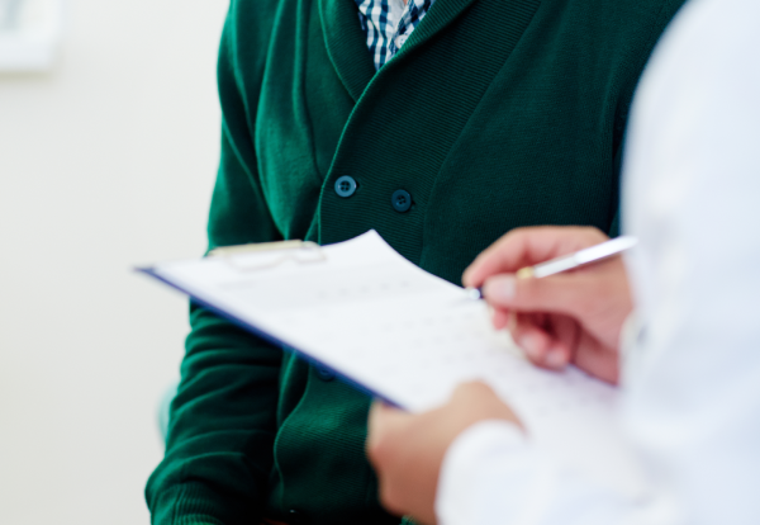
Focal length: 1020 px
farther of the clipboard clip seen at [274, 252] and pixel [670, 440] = clipboard clip seen at [274, 252]
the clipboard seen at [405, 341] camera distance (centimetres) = 58.9
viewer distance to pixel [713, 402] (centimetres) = 46.0
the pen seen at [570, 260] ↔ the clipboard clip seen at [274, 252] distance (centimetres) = 18.7
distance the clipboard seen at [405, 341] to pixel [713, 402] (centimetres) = 18.8
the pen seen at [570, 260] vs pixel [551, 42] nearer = pen seen at [570, 260]
